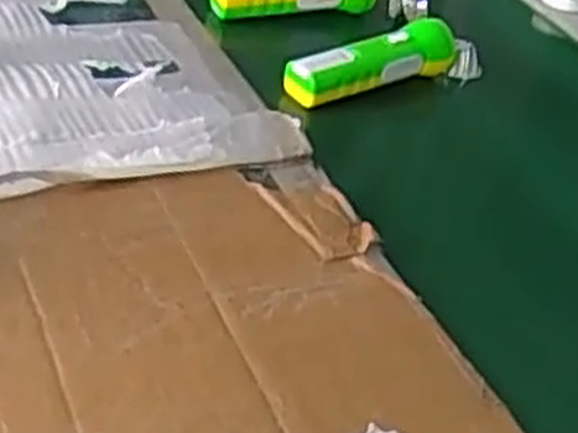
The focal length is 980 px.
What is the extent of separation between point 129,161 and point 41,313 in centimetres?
14.2

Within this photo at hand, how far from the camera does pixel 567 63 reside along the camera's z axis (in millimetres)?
860

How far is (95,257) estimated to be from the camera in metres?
0.60

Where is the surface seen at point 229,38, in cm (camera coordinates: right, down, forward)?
(-5.3, -15.4, 85.7)

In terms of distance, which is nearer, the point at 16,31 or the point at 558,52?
the point at 16,31

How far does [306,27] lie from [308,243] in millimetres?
300

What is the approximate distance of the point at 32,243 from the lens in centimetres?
59.7

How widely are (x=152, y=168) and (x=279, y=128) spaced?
11.0 cm

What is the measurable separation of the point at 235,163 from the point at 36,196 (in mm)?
146

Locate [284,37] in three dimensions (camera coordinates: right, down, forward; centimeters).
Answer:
(-0.6, -15.9, 88.2)

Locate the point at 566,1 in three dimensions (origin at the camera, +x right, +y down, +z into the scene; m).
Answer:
(0.248, -0.193, 0.919)

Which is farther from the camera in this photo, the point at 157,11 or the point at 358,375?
the point at 157,11

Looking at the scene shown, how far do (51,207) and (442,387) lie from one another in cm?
27.0

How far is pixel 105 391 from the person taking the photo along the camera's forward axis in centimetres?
52.0

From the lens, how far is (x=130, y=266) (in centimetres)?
60.0

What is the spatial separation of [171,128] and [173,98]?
0.05 m

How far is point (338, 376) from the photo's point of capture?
0.56 metres

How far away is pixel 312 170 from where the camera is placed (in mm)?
708

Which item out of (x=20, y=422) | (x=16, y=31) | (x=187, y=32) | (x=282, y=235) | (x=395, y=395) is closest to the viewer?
(x=20, y=422)

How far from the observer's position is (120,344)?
546 mm

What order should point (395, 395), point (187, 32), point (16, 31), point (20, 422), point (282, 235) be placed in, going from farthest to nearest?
point (187, 32)
point (16, 31)
point (282, 235)
point (395, 395)
point (20, 422)

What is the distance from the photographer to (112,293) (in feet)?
1.89
